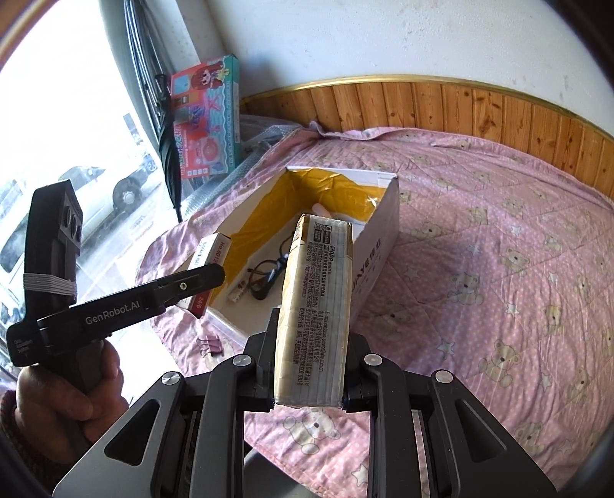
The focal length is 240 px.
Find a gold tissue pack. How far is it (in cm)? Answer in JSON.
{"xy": [314, 313], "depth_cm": 7.8}
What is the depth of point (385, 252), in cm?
32.9
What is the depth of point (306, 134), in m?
0.717
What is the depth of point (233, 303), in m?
0.361
